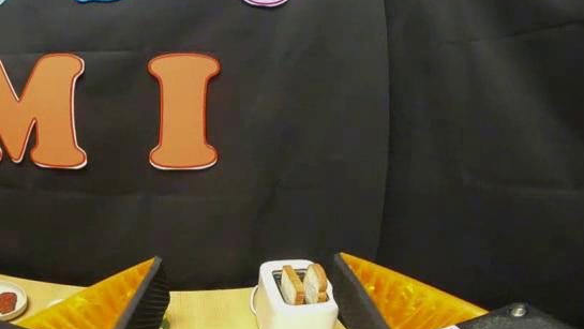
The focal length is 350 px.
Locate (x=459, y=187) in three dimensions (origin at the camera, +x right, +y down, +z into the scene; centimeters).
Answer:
(40.3, 7.5, 76.1)

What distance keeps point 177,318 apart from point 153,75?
0.654 m

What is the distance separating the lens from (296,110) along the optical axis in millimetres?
856

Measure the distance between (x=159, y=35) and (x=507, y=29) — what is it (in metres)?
0.816

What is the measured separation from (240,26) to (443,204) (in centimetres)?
71.0

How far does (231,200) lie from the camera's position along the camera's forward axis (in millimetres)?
863

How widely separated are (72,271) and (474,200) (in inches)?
41.29

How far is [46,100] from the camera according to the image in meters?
0.650

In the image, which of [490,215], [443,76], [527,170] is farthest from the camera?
[443,76]

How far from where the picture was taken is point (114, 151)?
0.742 meters

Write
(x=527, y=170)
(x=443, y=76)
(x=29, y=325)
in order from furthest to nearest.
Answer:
(x=443, y=76) → (x=527, y=170) → (x=29, y=325)

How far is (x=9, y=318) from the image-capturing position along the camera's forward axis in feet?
1.677

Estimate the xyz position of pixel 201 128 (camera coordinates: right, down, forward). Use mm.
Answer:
(-214, -96, 795)

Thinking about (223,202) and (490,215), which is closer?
(490,215)

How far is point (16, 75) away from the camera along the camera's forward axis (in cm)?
60.8

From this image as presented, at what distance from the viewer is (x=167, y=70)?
0.736 meters

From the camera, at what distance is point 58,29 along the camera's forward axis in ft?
2.031

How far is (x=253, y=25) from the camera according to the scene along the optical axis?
2.549 feet

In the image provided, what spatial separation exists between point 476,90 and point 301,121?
1.462 ft

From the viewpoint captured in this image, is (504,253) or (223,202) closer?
(504,253)

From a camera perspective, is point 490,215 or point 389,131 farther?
point 389,131

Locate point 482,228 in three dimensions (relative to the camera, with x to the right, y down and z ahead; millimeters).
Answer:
(445, 186, 702)

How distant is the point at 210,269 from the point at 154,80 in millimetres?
585
